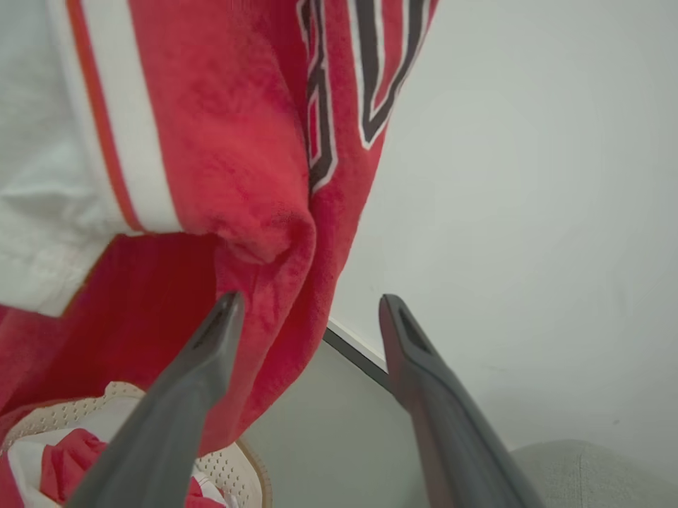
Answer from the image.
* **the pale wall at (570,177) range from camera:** 0.534m.
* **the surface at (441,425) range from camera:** 0.067m.
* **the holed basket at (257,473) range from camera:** 0.385m.
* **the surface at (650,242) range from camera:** 0.497m.
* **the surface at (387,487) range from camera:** 0.589m.
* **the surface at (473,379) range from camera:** 0.672m.
